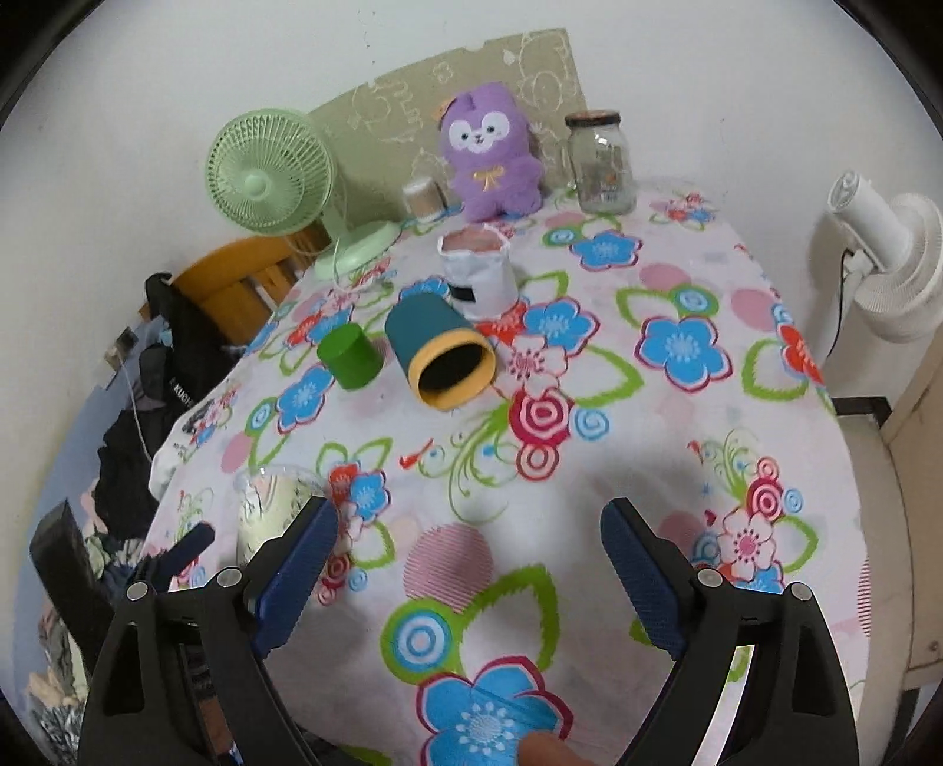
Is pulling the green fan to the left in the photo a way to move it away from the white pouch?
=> Yes.
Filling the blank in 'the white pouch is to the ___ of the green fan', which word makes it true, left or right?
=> Right.
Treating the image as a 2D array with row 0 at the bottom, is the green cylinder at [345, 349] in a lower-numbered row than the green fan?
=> Yes.
